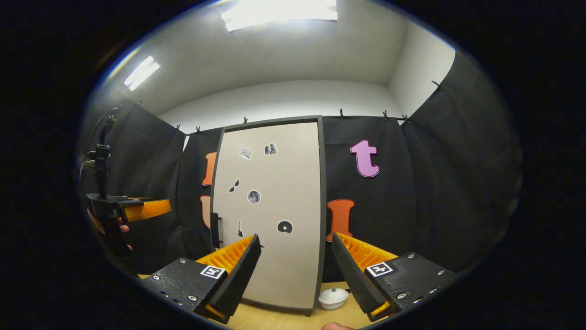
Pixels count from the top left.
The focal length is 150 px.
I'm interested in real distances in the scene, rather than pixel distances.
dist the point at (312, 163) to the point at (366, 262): 11.5 in
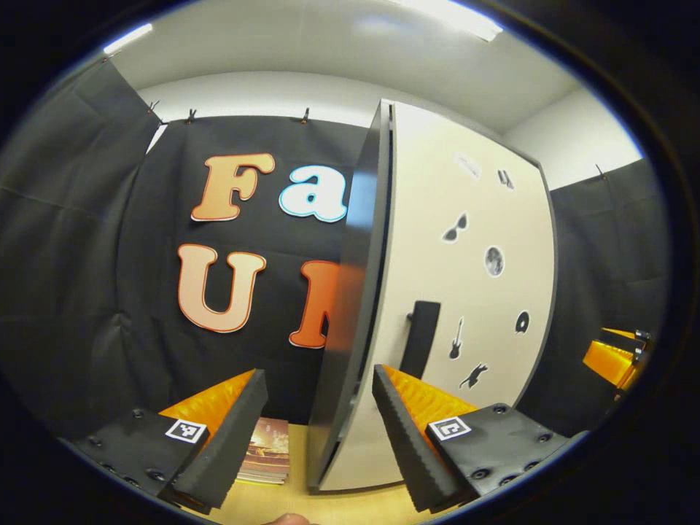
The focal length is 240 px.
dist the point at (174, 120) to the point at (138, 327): 43.5 in
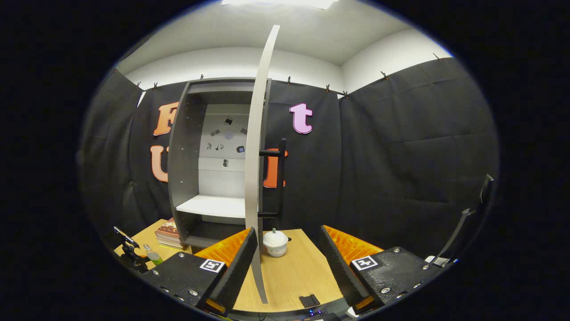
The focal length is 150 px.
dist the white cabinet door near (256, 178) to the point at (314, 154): 34.6 in
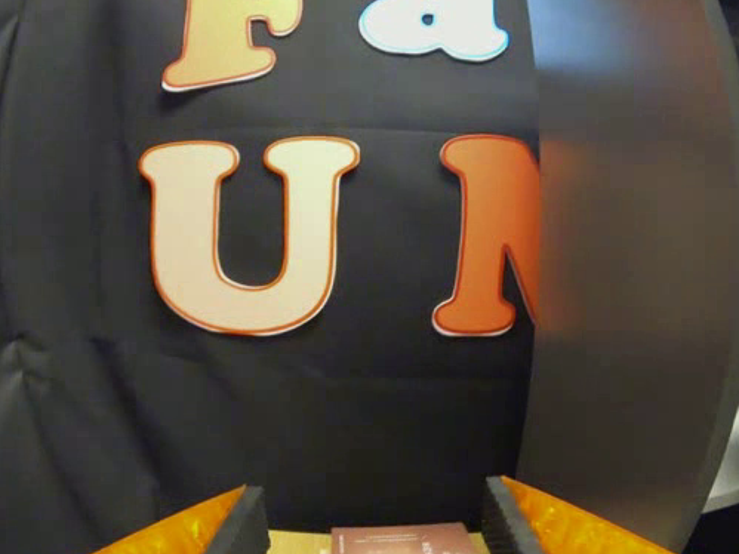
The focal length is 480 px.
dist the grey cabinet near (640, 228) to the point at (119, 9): 34.2 in
